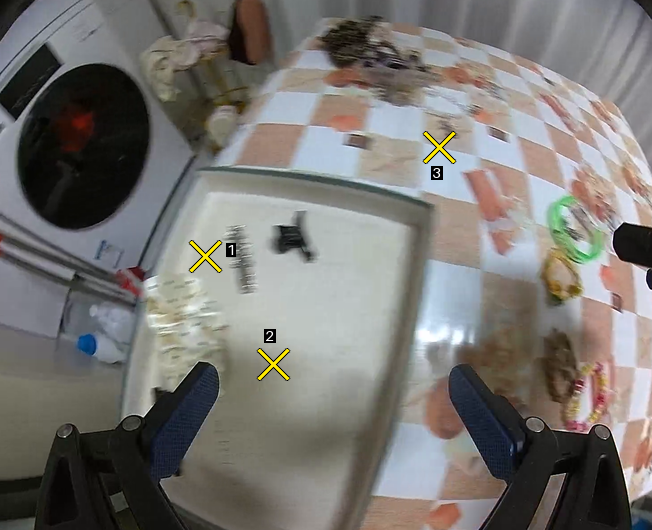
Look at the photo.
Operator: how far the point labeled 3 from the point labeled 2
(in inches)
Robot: approx. 10.4 in
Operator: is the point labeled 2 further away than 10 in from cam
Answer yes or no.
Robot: no
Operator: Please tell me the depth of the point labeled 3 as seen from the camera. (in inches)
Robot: approx. 10.1 in
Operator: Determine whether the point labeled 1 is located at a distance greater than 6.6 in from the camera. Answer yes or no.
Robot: yes
